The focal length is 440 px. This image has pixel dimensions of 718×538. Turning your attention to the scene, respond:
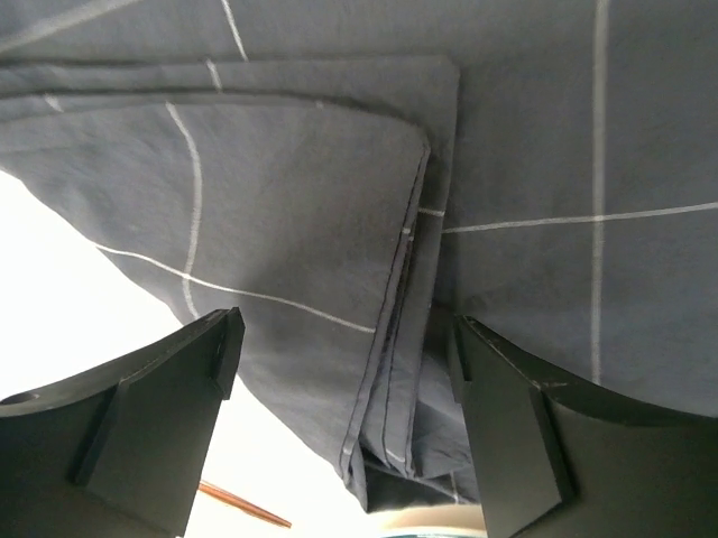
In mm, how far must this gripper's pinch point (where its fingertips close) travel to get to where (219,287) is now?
52

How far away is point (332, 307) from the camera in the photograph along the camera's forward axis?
0.506ft

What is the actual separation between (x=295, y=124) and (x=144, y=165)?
2.55 inches

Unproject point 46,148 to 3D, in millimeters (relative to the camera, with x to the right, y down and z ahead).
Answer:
(-119, -48, 166)

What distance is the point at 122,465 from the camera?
0.083 meters

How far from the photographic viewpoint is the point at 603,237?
0.418ft

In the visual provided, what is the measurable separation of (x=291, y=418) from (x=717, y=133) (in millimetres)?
172

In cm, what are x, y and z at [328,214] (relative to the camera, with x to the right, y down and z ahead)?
(-1.0, -1.9, 14.5)

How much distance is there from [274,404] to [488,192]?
0.398 feet

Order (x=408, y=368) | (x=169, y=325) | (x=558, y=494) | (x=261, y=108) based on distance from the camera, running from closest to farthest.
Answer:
(x=558, y=494) < (x=261, y=108) < (x=408, y=368) < (x=169, y=325)

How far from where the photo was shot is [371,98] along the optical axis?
0.126m

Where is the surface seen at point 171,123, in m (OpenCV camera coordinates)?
(-0.063, -0.050, 0.146)

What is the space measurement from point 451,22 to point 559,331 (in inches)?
3.93

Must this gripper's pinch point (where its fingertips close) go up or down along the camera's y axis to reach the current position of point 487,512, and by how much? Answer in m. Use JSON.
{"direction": "down", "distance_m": 0.043}

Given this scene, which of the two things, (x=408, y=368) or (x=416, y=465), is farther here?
(x=416, y=465)

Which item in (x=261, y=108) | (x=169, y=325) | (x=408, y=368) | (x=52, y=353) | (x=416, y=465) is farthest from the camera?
(x=52, y=353)

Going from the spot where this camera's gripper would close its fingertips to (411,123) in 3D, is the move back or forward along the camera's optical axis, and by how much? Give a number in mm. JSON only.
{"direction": "back", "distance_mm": 24}

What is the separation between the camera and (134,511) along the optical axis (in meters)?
0.087

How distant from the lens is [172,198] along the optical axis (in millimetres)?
164

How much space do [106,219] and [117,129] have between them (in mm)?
39

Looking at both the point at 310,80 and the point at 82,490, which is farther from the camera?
the point at 310,80

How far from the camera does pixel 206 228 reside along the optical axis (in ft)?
0.534

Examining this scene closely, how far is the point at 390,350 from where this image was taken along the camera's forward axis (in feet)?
0.510

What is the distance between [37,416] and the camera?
0.062 m

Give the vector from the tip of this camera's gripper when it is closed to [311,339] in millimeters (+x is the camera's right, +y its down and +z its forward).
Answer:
(-11, 7, 12)

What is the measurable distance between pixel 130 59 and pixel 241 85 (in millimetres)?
41
